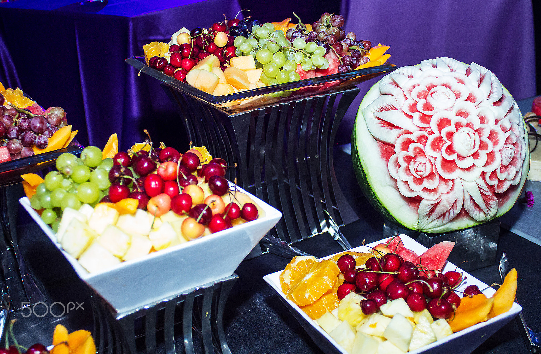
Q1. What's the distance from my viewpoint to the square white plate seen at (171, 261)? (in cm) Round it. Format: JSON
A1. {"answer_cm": 73}

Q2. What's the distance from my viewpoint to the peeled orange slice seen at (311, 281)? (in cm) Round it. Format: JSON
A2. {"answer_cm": 85}

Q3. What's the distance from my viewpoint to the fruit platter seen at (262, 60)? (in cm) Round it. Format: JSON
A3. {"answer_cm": 106}

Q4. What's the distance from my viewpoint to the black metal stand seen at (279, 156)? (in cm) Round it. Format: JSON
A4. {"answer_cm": 114}

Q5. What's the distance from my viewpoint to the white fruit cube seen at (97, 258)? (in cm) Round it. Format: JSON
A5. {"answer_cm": 70}

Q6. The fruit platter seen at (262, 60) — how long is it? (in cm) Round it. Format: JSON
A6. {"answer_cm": 42}

